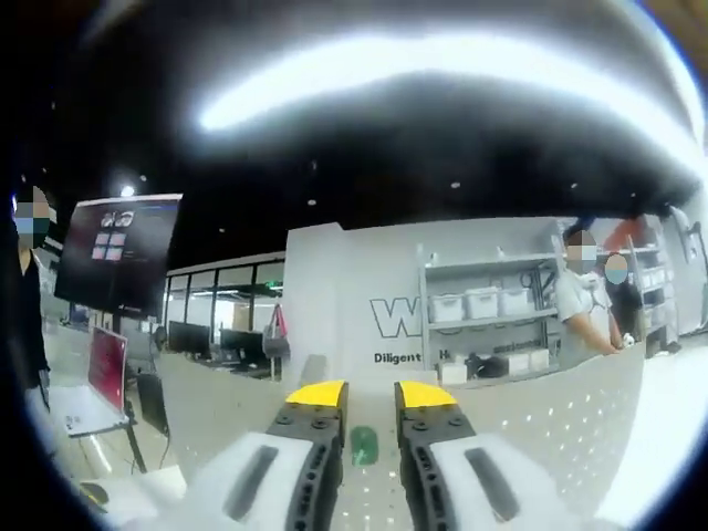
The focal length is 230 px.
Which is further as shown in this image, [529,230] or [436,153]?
[529,230]

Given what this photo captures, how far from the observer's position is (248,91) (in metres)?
1.058

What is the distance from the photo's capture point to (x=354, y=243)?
309.9cm

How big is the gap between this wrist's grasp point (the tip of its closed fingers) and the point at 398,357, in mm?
2637

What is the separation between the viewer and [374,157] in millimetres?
2104

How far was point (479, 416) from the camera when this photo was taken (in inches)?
6.32

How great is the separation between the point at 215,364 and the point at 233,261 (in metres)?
2.394

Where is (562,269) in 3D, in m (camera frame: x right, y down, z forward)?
(2.053, -0.023, 1.839)

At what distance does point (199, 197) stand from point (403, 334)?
10.194 ft

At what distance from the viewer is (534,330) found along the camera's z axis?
223.5 cm

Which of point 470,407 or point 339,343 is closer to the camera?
point 470,407

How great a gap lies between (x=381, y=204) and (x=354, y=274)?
0.945m

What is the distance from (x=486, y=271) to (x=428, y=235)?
0.905 m

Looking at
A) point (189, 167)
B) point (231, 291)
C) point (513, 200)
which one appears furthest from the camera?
point (231, 291)

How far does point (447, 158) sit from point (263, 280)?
344.9cm

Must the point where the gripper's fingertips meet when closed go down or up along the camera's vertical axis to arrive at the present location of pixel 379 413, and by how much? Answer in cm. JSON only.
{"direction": "down", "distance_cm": 7.2}

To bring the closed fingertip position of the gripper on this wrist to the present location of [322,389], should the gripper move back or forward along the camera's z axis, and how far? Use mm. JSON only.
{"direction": "back", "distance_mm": 33}

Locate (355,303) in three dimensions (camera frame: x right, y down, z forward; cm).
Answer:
(-15.0, 39.6, 286.0)

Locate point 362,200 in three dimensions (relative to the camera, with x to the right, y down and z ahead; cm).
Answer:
(-6.6, -83.7, 268.4)

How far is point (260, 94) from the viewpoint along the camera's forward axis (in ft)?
3.643

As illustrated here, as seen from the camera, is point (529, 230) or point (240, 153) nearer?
point (240, 153)

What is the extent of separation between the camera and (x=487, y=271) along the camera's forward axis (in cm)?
233.2

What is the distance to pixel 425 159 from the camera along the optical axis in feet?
6.892

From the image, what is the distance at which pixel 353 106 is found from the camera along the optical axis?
1.576m

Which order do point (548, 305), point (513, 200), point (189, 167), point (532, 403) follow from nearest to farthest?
1. point (532, 403)
2. point (189, 167)
3. point (548, 305)
4. point (513, 200)

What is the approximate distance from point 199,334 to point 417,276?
9.303ft

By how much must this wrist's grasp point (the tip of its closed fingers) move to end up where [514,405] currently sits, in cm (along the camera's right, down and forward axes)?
(12.1, 6.6, 2.7)
